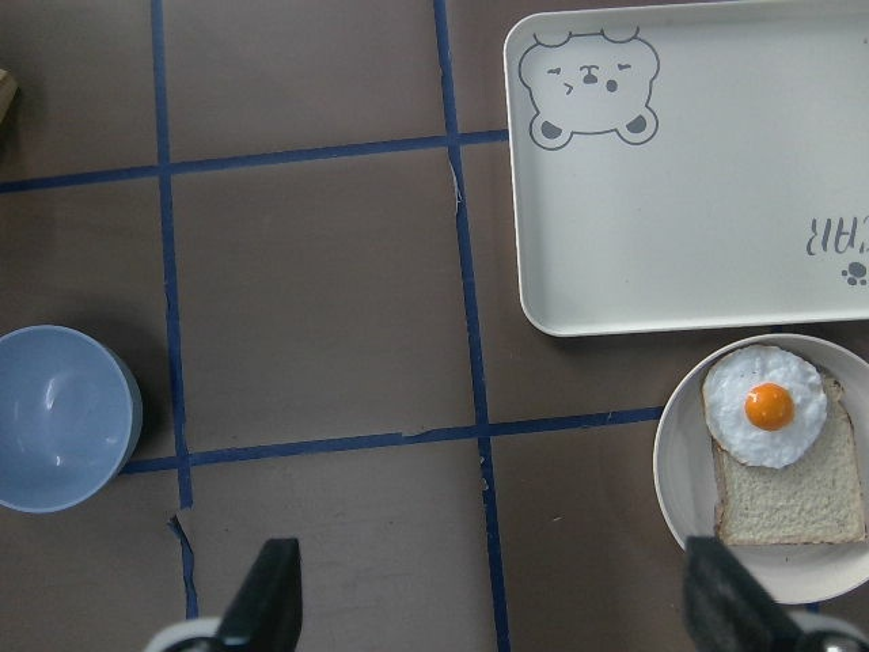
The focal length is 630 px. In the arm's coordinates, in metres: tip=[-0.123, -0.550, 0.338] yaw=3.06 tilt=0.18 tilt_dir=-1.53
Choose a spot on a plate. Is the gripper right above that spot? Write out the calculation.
Plate: at (797, 573)
Going straight down, the gripper lands at: (464, 430)
Offset right in the picture ≈ 0.251 m
Offset up in the picture ≈ -0.109 m
Picture right, in the arm's axes = (cos(yaw), sin(yaw)) = (cos(3.06), sin(3.06)) = (-0.997, 0.082)
Picture up, in the arm's axes = (-sin(yaw), cos(yaw)) = (-0.082, -0.997)
Move = offset right × picture right + offset up × picture up = 0.251 × (-0.997, 0.082) + (-0.109) × (-0.082, -0.997) = (-0.241, 0.129) m
Target = tip + move = (-0.123, -0.550) + (-0.241, 0.129) = (-0.364, -0.421) m
Distance to move = √((-0.241)² + 0.129²) = 0.273 m
Lined up (within 0.02 m)? 0.273 ≥ 0.02, so no
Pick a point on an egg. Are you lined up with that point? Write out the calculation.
Egg: at (765, 400)
Going straight down, the gripper lands at: (464, 430)
Offset right in the picture ≈ 0.220 m
Offset up in the picture ≈ 0.023 m
Picture right, in the arm's axes = (cos(yaw), sin(yaw)) = (cos(3.06), sin(3.06)) = (-0.997, 0.082)
Picture up, in the arm's axes = (-sin(yaw), cos(yaw)) = (-0.082, -0.997)
Move = offset right × picture right + offset up × picture up = 0.220 × (-0.997, 0.082) + 0.023 × (-0.082, -0.997) = (-0.221, -0.005) m
Target = tip + move = (-0.123, -0.550) + (-0.221, -0.005) = (-0.344, -0.555) m
Distance to move = √((-0.221)² + (-0.005)²) = 0.221 m
Lined up (within 0.02 m)? 0.221 ≥ 0.02, so no
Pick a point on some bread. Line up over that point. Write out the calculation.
Bread: at (807, 501)
Going straight down, the gripper lands at: (464, 430)
Offset right in the picture ≈ 0.256 m
Offset up in the picture ≈ -0.053 m
Picture right, in the arm's axes = (cos(yaw), sin(yaw)) = (cos(3.06), sin(3.06)) = (-0.997, 0.082)
Picture up, in the arm's axes = (-sin(yaw), cos(yaw)) = (-0.082, -0.997)
Move = offset right × picture right + offset up × picture up = 0.256 × (-0.997, 0.082) + (-0.053) × (-0.082, -0.997) = (-0.251, 0.074) m
Target = tip + move = (-0.123, -0.550) + (-0.251, 0.074) = (-0.374, -0.476) m
Distance to move = √((-0.251)² + 0.074²) = 0.262 m
Lined up already (within 0.02 m)? 0.262 ≥ 0.02, so no
